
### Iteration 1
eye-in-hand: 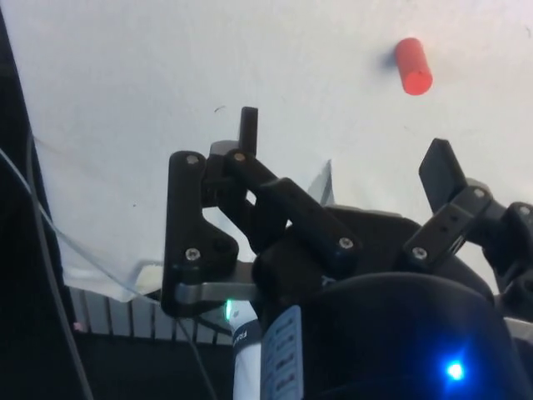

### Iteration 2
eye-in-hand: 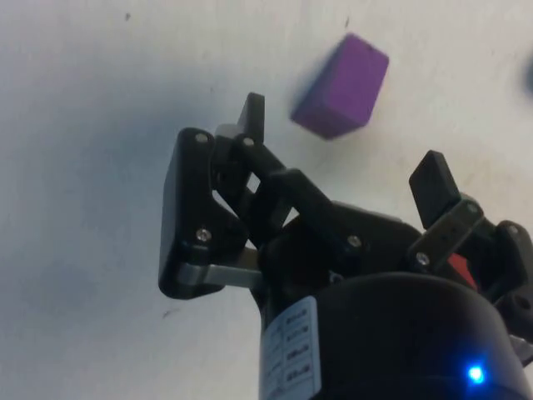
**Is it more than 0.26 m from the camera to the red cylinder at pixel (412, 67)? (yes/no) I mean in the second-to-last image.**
Yes.

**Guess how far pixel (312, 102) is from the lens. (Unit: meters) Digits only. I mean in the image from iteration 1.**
0.581

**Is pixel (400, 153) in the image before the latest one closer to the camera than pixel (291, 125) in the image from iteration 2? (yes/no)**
No.

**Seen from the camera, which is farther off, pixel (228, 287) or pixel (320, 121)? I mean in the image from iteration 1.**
pixel (320, 121)

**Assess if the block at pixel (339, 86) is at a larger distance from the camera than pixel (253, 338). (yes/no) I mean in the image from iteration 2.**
No.

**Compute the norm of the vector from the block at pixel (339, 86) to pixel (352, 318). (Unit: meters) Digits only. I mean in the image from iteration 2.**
0.174

